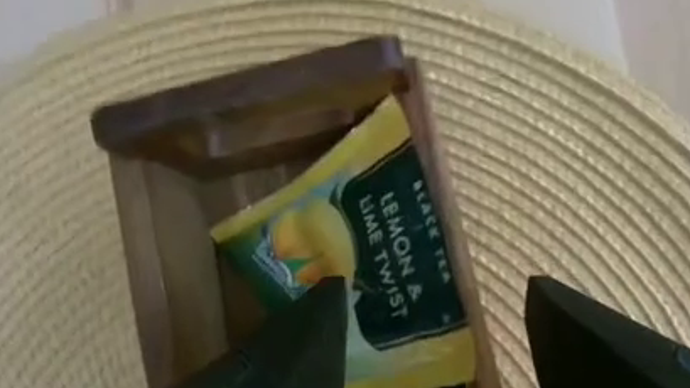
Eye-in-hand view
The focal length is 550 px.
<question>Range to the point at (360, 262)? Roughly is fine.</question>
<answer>Close to 0.13 m.</answer>
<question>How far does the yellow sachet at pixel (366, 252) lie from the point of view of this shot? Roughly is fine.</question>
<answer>The camera is 0.13 m from the yellow sachet at pixel (366, 252).</answer>
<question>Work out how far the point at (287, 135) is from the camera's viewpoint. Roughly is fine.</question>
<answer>0.14 m or so.</answer>
